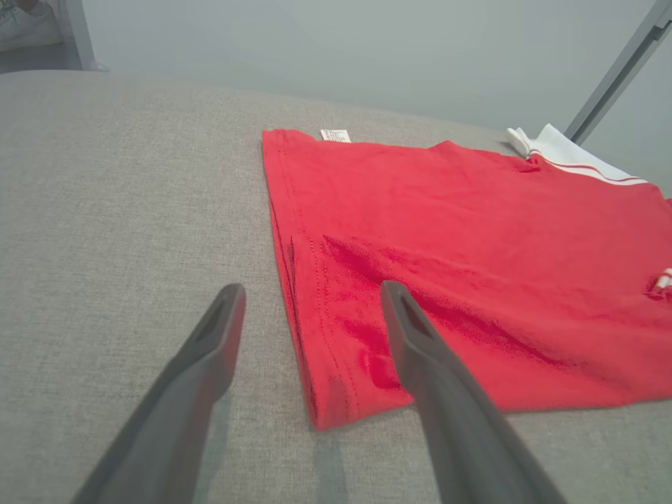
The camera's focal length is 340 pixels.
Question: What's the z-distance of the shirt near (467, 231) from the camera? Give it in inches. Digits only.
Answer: 9.8

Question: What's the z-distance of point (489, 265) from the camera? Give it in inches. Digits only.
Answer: 9.0

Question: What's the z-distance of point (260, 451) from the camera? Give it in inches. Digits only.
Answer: 5.5

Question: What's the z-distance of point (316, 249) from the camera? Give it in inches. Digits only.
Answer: 8.1

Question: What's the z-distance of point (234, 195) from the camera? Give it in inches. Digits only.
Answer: 9.3

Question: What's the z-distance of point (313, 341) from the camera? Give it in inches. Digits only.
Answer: 6.6

